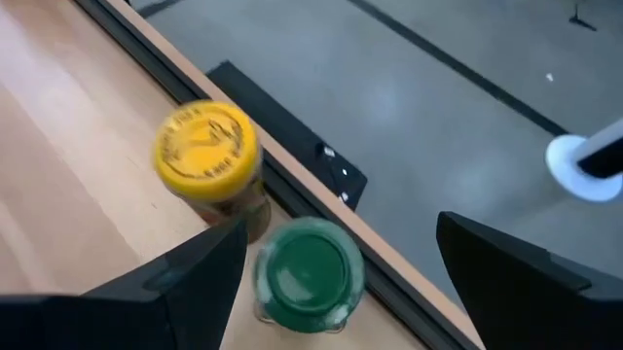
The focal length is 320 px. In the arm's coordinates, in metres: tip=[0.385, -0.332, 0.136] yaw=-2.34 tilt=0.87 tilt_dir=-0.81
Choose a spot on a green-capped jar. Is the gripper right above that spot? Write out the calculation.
Green-capped jar: at (308, 272)
Going straight down, the gripper lands at: (332, 248)
Offset right in the picture ≈ -0.010 m
Offset up in the picture ≈ -0.010 m
Picture right, in the arm's axes = (cos(yaw), sin(yaw)) = (cos(-2.34), sin(-2.34)) = (-0.696, -0.718)
Picture up, in the arm's axes = (-sin(yaw), cos(yaw)) = (0.718, -0.696)
Move = offset right × picture right + offset up × picture up = -0.010 × (-0.696, -0.718) + (-0.010) × (0.718, -0.696) = (0.000, 0.014) m
Goal = tip + move = (0.385, -0.332) + (0.000, 0.014) = (0.385, -0.318) m
Distance to move = √(0.000² + 0.014²) = 0.014 m
Lined up (within 0.02 m)? 0.014 < 0.02, so yes
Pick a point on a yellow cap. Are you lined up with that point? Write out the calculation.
Yellow cap: at (206, 150)
Going straight down, the gripper lands at: (332, 248)
Offset right in the picture ≈ -0.058 m
Offset up in the picture ≈ 0.043 m
Picture right, in the arm's axes = (cos(yaw), sin(yaw)) = (cos(-2.34), sin(-2.34)) = (-0.696, -0.718)
Picture up, in the arm's axes = (-sin(yaw), cos(yaw)) = (0.718, -0.696)
Move = offset right × picture right + offset up × picture up = -0.058 × (-0.696, -0.718) + 0.043 × (0.718, -0.696) = (0.071, 0.012) m
Goal = tip + move = (0.385, -0.332) + (0.071, 0.012) = (0.456, -0.320) m
Distance to move = √(0.071² + 0.012²) = 0.072 m
Lined up (within 0.02 m)? 0.072 ≥ 0.02, so no
